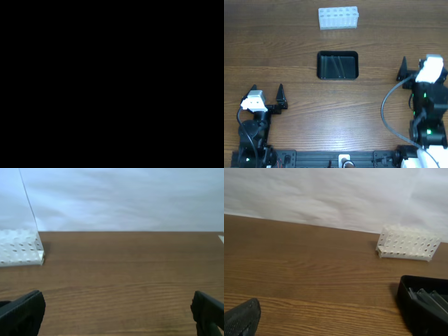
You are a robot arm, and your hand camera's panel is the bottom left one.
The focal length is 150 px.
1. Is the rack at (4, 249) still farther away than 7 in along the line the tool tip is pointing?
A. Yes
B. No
A
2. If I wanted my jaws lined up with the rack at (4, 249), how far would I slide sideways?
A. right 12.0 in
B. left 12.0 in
B
